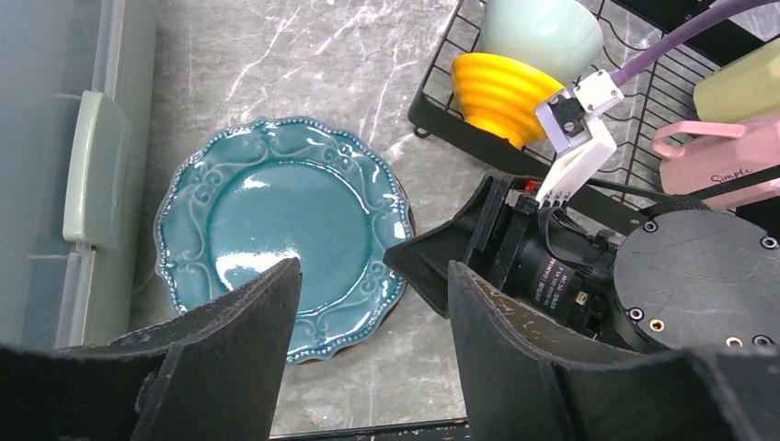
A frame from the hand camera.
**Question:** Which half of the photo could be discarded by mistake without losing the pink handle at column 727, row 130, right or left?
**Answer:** left

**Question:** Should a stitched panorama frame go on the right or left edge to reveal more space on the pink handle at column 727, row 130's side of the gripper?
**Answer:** right

